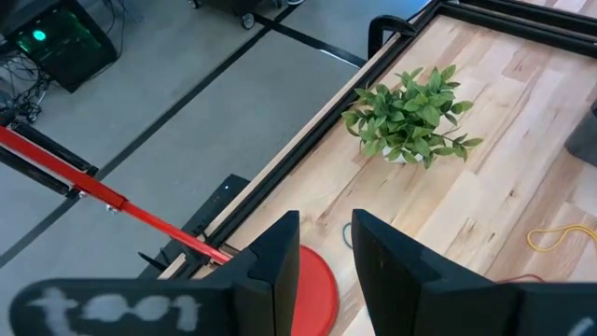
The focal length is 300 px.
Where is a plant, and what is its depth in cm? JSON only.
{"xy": [393, 118], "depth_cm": 40.5}
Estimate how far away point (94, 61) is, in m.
2.267
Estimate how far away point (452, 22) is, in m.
0.647
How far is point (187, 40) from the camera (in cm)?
230.3
